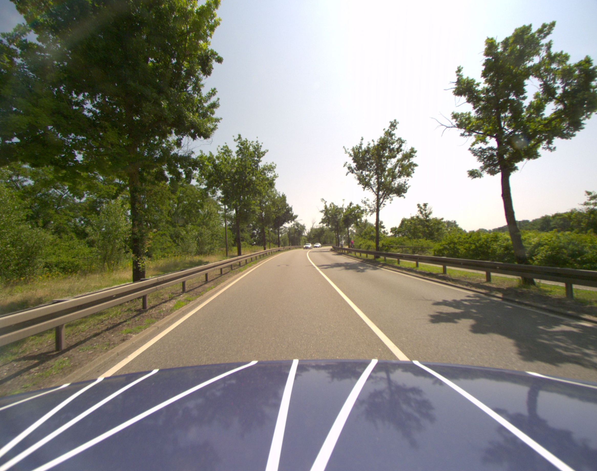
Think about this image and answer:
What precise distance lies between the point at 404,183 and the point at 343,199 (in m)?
22.6

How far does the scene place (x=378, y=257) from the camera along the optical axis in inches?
599

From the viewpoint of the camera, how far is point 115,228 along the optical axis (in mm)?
14280

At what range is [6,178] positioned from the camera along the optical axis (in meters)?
9.71

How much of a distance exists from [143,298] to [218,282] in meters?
5.10

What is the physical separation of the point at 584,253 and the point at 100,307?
13.5 metres

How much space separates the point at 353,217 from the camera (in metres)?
29.2

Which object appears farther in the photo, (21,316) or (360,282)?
(360,282)

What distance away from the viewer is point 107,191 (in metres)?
21.2

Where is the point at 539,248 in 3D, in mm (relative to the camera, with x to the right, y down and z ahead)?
(9661, 522, 9458)

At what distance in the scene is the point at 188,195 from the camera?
33.4m

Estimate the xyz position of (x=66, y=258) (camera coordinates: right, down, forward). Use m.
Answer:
(-14.24, 1.44, 14.13)

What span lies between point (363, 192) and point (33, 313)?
1938cm

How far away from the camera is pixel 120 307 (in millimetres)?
4120

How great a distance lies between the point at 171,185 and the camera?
7.28 m

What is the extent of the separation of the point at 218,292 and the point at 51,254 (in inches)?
509

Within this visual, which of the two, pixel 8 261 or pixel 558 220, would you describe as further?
pixel 558 220

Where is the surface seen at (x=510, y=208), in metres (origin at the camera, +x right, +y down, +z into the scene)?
(5.98, -0.75, 6.68)

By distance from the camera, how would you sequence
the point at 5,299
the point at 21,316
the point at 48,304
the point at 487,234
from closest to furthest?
the point at 21,316, the point at 48,304, the point at 5,299, the point at 487,234

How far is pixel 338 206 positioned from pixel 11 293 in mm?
36674

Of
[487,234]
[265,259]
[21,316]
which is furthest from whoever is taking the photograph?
[265,259]

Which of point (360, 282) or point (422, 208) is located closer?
point (360, 282)

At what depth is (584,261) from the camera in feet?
25.4
